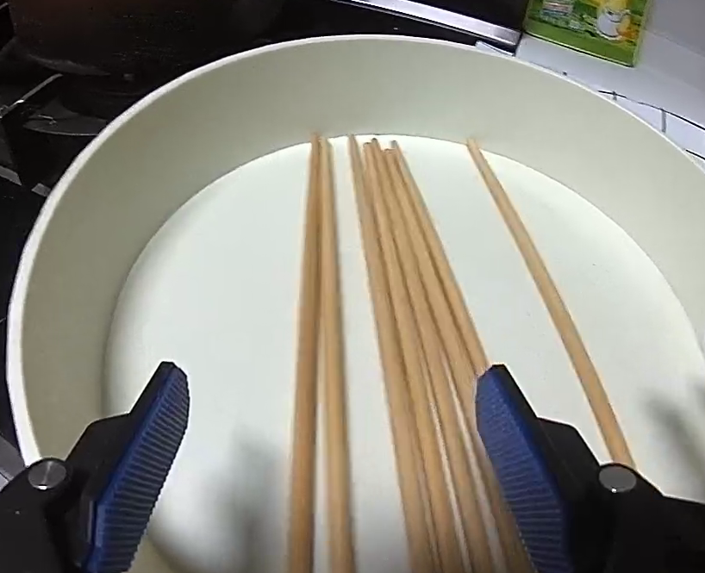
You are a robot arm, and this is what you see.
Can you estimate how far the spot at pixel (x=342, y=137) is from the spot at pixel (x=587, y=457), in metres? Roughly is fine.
0.22
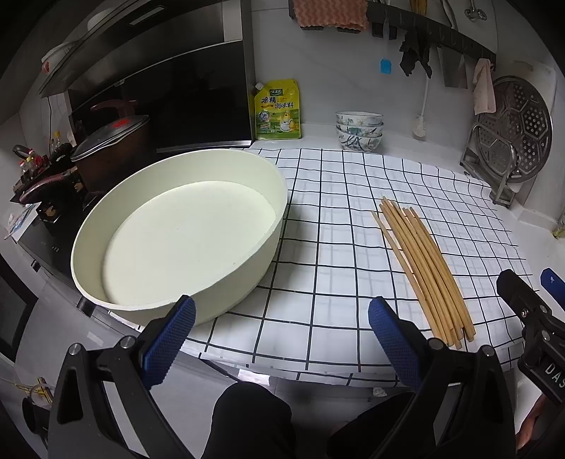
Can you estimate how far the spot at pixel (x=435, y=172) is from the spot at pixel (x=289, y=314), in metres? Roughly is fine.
0.45
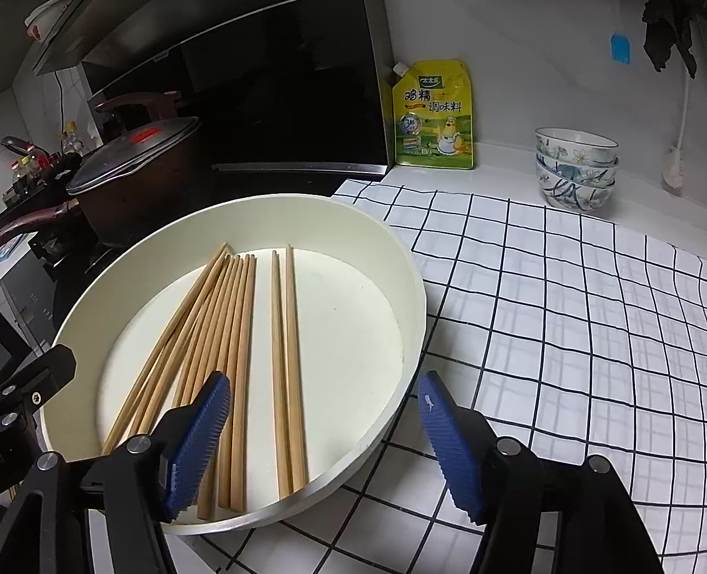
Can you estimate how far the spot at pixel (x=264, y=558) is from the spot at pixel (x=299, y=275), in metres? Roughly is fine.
0.23
